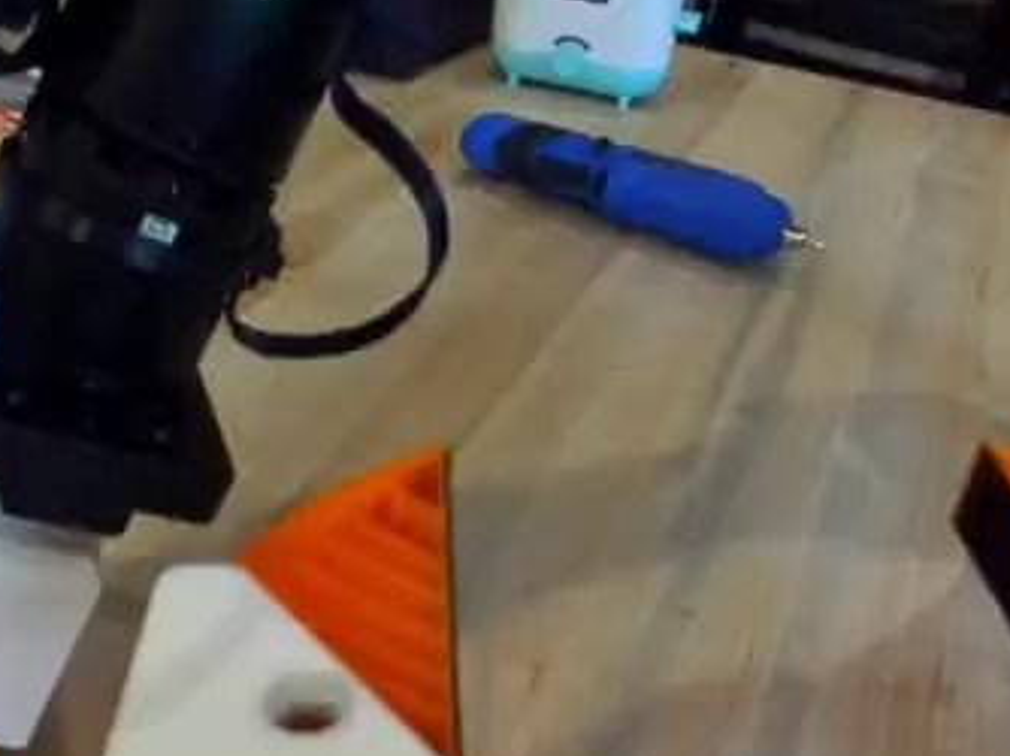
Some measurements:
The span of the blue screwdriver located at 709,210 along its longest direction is 0.221 m.
